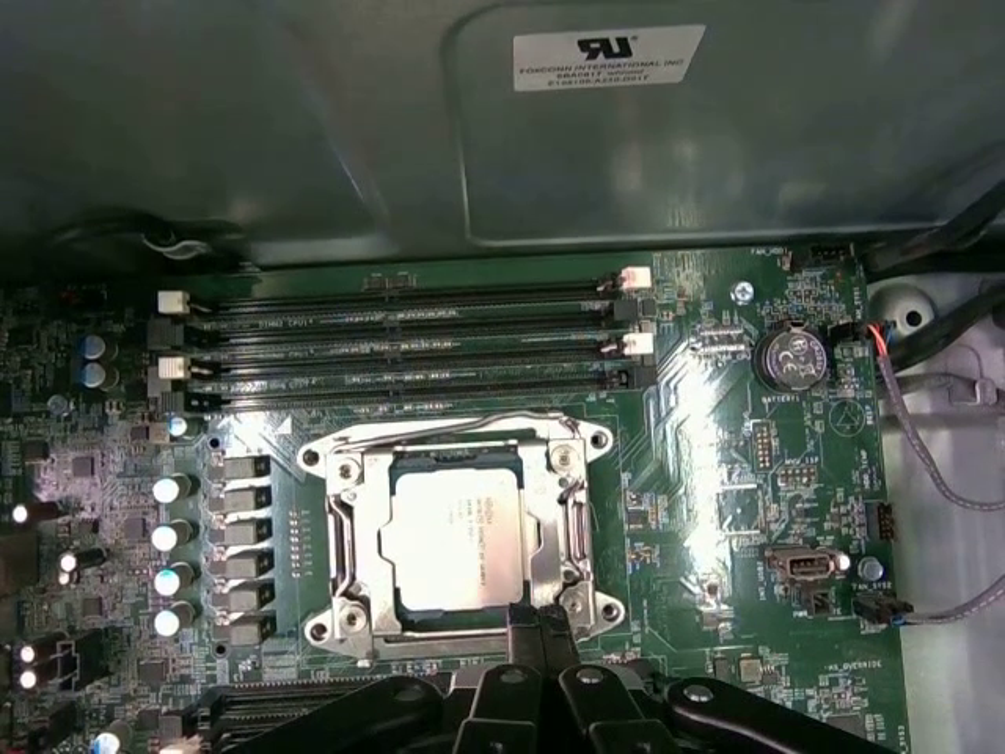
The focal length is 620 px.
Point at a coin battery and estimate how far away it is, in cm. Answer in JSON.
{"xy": [792, 357], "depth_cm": 20.3}
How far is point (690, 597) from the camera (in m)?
0.20
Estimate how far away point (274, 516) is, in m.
0.20
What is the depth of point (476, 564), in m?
0.19
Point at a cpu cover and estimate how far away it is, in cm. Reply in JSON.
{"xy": [365, 550], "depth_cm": 19.6}
